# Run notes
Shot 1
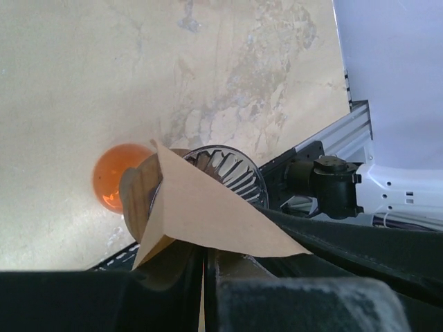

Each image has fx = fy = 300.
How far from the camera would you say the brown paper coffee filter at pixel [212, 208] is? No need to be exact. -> 10 cm
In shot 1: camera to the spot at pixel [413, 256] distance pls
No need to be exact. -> 10 cm
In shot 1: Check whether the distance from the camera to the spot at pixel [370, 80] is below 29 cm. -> no
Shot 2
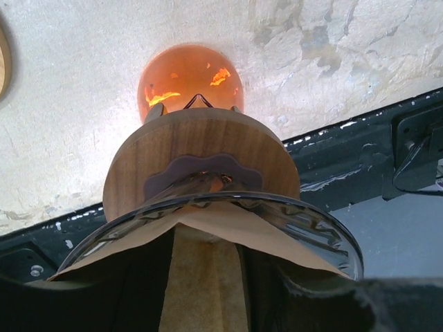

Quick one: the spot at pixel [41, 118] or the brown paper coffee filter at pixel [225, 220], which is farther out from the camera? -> the spot at pixel [41, 118]
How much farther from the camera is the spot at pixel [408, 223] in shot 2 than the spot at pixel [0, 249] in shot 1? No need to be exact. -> 8 cm
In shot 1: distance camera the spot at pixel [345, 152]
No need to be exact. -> 66 cm
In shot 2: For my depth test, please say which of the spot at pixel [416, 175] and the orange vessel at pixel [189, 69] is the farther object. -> the spot at pixel [416, 175]
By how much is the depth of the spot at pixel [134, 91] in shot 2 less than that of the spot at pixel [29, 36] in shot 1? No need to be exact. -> 5 cm
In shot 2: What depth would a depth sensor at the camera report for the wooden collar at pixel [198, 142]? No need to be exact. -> 13 cm
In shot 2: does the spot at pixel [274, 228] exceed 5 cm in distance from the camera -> yes
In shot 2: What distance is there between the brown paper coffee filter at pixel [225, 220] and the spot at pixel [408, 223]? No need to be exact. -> 39 cm
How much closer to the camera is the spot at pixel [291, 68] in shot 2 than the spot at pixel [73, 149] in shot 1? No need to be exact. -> 8 cm
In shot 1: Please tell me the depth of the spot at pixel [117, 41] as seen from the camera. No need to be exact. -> 36 cm
